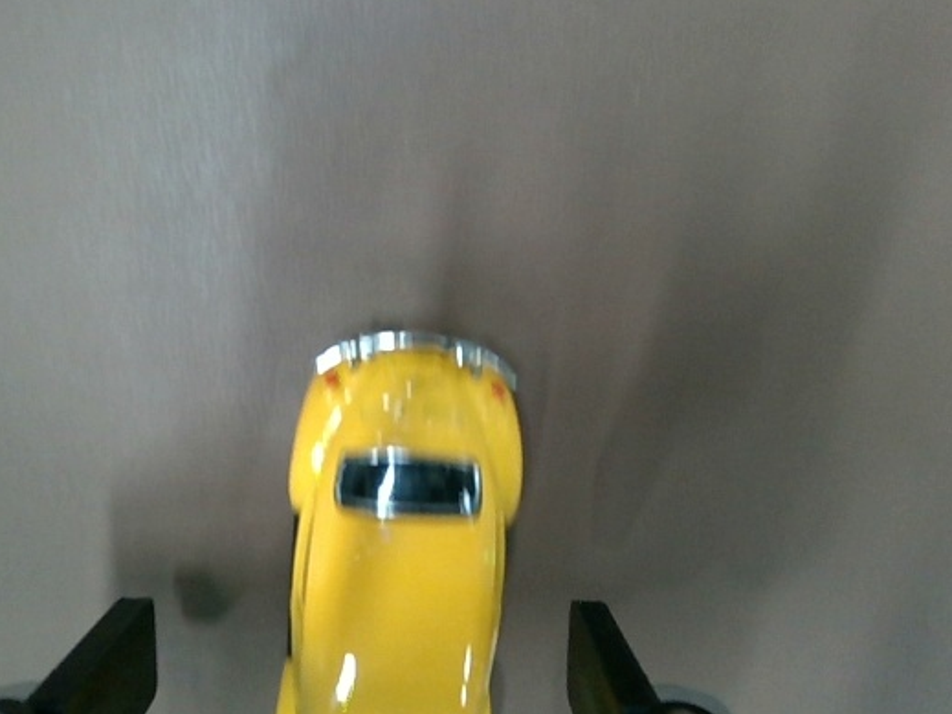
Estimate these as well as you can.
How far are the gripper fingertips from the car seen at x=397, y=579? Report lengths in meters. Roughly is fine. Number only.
0.04

